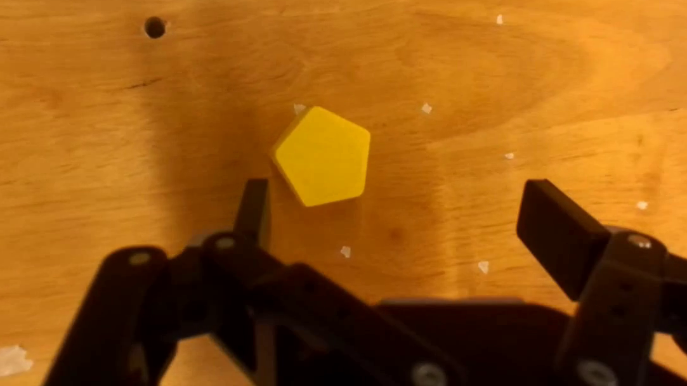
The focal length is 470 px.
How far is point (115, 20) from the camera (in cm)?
22.1
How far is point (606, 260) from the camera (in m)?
0.101
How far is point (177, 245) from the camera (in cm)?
22.8
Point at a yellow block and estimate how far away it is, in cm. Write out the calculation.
Position in the image: (324, 158)
Endpoints: (279, 139), (365, 182)
Size in the image = √((365 - 279)² + (182 - 139)²) = 96 px
Physical size ≈ 4.4 cm
Depth = focal length × physical size / size in the image = 470 × 4.4 / 96 = 21.5 cm
